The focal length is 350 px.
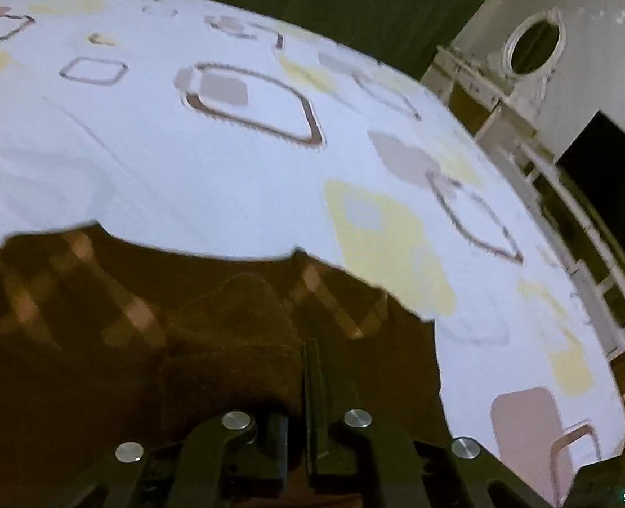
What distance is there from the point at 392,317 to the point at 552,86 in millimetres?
2551

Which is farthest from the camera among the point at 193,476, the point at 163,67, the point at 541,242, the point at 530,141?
the point at 530,141

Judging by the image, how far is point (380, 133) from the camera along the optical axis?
2.245ft

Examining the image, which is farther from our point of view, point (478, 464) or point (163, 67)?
point (163, 67)

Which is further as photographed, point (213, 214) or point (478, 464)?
point (213, 214)

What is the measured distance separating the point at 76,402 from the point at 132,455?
0.144 meters

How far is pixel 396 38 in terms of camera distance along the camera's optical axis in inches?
95.51

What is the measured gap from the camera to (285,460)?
7.2 cm

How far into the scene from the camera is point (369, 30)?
7.709 feet

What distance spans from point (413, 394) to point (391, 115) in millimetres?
731

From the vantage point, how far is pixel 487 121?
1.955 metres

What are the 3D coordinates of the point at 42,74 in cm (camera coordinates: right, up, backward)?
(-39.6, 27.4, -34.3)

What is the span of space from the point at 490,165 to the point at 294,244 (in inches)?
37.49

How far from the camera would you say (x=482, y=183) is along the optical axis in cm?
82.5

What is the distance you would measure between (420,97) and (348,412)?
135.5 centimetres

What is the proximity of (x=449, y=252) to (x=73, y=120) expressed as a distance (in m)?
0.539

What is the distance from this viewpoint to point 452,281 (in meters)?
0.446

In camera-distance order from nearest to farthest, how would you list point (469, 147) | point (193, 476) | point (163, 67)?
1. point (193, 476)
2. point (163, 67)
3. point (469, 147)

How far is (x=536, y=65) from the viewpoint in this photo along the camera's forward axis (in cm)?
195.5

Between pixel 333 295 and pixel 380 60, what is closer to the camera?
pixel 333 295

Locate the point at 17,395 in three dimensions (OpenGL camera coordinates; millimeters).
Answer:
(-177, -84, -138)

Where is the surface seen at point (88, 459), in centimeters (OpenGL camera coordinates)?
(-12.7, -11.7, -14.0)

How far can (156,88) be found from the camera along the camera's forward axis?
434mm
